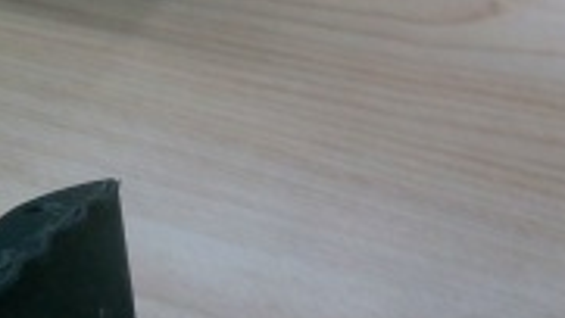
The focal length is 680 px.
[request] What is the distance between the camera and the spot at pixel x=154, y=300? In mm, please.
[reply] 172
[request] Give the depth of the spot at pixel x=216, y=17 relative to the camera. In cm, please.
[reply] 21.4
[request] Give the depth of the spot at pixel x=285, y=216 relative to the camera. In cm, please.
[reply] 17.7
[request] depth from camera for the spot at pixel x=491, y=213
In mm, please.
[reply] 167
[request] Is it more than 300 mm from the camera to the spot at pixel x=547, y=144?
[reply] no
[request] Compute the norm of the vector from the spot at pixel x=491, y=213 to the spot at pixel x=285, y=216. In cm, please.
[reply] 5.3
